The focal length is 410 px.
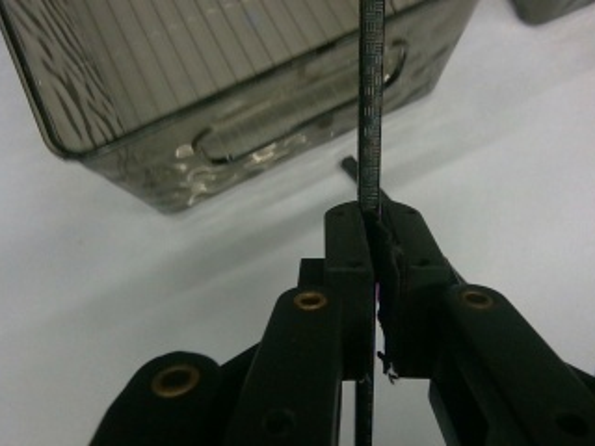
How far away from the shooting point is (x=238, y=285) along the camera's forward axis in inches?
7.34

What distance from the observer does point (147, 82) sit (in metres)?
0.209

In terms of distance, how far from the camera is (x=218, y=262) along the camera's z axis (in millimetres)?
189

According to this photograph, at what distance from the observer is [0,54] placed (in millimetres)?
219

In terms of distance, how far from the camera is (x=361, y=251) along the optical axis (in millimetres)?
86

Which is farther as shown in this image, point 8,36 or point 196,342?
point 196,342

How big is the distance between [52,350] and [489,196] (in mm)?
212

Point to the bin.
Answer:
(218, 84)

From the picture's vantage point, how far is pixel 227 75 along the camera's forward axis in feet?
0.682

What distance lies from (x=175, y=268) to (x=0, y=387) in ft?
0.289

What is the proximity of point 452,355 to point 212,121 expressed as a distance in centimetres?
10.0

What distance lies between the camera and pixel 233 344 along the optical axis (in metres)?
0.181

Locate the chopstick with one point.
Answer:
(369, 95)

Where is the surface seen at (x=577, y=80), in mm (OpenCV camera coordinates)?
(146, -74, 197)

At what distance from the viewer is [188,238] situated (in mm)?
192

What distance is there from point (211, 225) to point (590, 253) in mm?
180

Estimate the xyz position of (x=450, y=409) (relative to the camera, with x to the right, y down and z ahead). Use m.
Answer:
(0.027, 0.033, 0.070)

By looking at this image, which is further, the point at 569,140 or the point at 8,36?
the point at 569,140

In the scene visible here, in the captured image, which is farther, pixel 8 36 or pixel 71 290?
pixel 71 290
